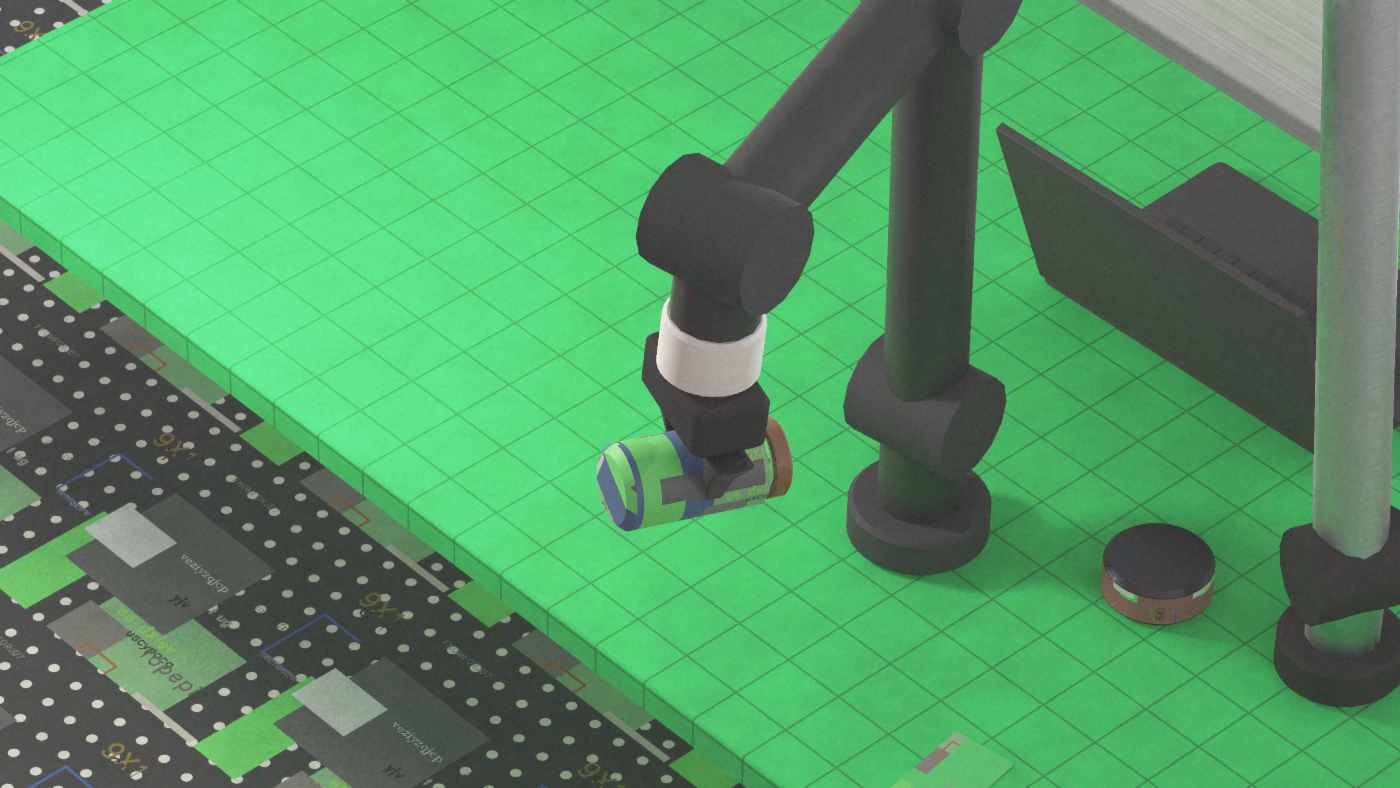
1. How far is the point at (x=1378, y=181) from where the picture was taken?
4.21m.
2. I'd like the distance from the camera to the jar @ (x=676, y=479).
4.21m.
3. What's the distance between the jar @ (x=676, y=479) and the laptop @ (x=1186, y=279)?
0.56m.
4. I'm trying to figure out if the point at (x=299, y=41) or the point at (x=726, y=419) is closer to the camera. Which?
The point at (x=726, y=419).
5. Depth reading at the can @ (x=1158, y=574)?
4.50m.
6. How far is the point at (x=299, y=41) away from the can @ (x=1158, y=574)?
0.97m.
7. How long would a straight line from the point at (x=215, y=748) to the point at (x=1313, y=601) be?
1.27m.
